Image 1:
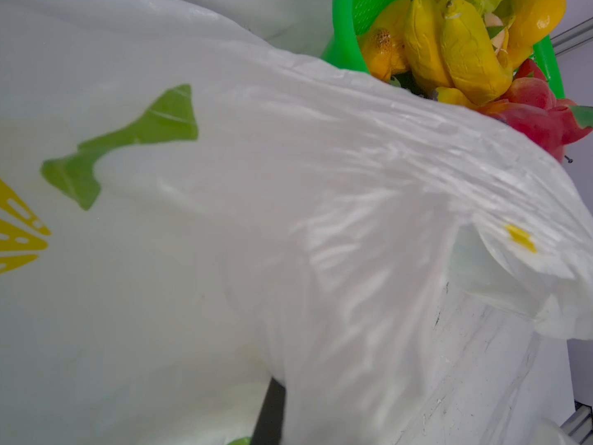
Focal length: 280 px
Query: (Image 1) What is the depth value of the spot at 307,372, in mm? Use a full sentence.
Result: The depth of the spot at 307,372 is 91 mm.
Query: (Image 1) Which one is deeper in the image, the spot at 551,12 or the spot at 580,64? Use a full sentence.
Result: Checking the spot at 580,64 against the spot at 551,12, the farther from the camera turns out to be the spot at 580,64.
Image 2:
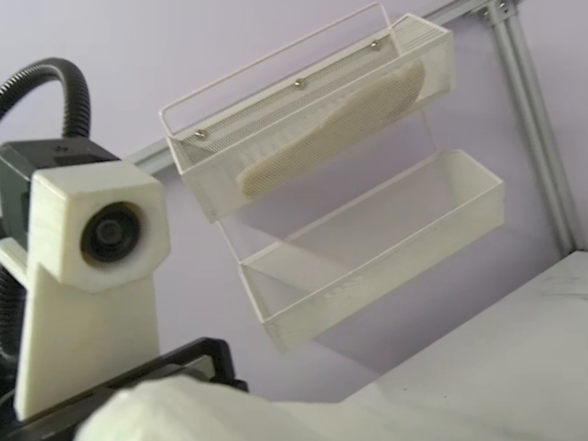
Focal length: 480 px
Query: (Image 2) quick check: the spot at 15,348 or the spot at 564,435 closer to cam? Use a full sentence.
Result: Checking the spot at 15,348 against the spot at 564,435, the one with less depth is the spot at 15,348.
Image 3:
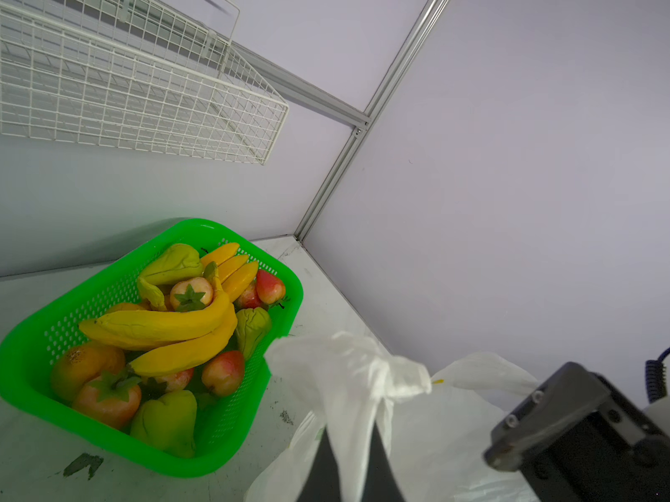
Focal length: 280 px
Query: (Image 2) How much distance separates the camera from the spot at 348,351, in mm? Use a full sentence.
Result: The camera sees the spot at 348,351 at a depth of 703 mm.
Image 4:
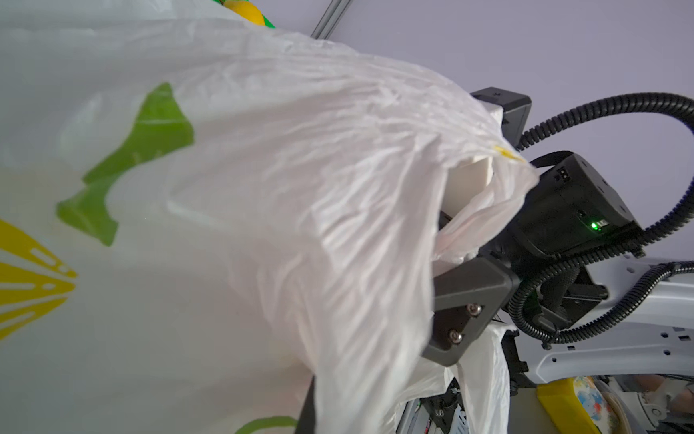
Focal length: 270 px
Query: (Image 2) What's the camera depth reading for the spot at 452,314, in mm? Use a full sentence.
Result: The estimated depth of the spot at 452,314 from the camera is 720 mm.
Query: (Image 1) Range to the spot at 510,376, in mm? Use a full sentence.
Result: The z-distance from the camera to the spot at 510,376 is 453 mm.
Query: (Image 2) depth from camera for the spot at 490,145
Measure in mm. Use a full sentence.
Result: As far as I can tell, the spot at 490,145 is 708 mm from the camera.
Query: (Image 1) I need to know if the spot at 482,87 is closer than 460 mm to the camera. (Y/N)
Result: Y
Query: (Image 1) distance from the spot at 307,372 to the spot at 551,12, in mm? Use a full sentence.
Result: The actual distance between the spot at 307,372 and the spot at 551,12 is close to 458 mm.
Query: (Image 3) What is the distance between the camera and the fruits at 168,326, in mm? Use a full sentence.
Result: The z-distance from the camera to the fruits at 168,326 is 384 mm.
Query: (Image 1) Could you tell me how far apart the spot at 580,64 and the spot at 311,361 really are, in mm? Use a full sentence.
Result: The direct distance between the spot at 580,64 and the spot at 311,361 works out to 862 mm.
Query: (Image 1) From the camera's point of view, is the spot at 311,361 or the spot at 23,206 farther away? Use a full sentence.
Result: Ranking the spot at 23,206 and the spot at 311,361 by depth, the farther comes out as the spot at 23,206.
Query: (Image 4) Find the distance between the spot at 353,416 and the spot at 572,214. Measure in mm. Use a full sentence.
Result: A straight line from the spot at 353,416 to the spot at 572,214 would be 198 mm long.
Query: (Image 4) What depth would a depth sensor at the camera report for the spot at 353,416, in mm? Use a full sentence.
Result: Seen from the camera, the spot at 353,416 lies at a depth of 65 mm.
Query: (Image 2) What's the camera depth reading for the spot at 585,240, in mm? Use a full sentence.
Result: The scene depth at the spot at 585,240 is 702 mm.
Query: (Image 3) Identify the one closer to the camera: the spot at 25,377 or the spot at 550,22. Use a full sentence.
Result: Of the two, the spot at 25,377 and the spot at 550,22, the one nearest the camera is the spot at 25,377.
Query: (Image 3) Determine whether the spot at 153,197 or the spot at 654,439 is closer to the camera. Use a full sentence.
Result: In the comparison between the spot at 153,197 and the spot at 654,439, the closer to the camera is the spot at 654,439.
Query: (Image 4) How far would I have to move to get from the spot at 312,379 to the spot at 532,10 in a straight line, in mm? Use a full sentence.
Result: The spot at 532,10 lies at a distance from the spot at 312,379 of about 720 mm.
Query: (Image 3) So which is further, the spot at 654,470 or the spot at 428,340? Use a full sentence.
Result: Seen from the camera, of the spot at 654,470 and the spot at 428,340 the further one is the spot at 428,340.
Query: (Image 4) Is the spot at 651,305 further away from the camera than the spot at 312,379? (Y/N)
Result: Y
